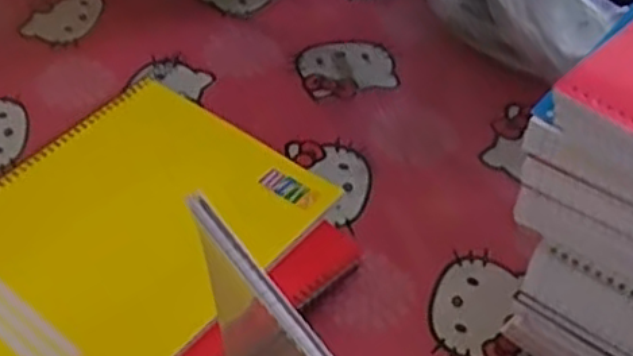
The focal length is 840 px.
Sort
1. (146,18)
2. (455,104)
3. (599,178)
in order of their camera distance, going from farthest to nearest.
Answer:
(146,18), (455,104), (599,178)

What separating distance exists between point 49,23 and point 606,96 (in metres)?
0.54

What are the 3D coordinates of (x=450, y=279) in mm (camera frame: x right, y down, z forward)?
(90, 69, 572)

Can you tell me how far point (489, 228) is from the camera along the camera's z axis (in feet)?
1.95

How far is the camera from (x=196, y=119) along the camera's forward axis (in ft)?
2.10

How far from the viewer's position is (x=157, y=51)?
74.3 cm

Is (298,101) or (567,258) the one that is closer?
(567,258)

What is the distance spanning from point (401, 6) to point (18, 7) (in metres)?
0.35

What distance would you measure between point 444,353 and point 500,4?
289 mm

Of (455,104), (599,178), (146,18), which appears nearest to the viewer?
(599,178)

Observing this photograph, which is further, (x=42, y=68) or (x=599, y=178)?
(x=42, y=68)

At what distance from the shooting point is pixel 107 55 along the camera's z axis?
0.74 meters

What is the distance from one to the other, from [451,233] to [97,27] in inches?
15.23

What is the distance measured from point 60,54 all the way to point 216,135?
0.20 meters

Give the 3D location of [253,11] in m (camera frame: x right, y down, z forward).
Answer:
(-0.059, -0.154, 0.780)

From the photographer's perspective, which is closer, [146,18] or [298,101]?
[298,101]

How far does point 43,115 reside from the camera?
2.279 ft

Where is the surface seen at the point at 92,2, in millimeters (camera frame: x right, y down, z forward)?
(-210, -165, 788)

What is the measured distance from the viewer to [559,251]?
446 mm

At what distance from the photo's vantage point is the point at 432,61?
0.72 metres

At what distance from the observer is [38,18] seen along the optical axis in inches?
30.25

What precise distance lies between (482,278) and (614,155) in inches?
7.40

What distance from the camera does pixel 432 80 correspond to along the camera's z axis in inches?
27.72
